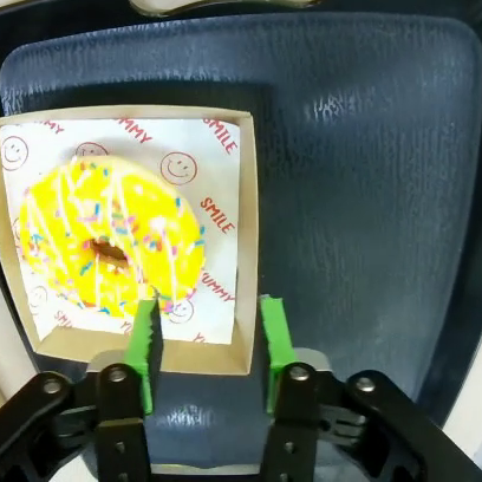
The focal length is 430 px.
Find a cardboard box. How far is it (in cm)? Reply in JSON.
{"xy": [77, 345], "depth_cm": 24.1}
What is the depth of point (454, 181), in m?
0.199
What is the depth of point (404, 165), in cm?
19.9
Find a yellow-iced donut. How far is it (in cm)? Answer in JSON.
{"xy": [111, 234], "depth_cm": 18.9}
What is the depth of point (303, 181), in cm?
20.8
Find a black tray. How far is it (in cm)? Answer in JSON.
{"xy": [397, 175], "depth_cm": 20.2}
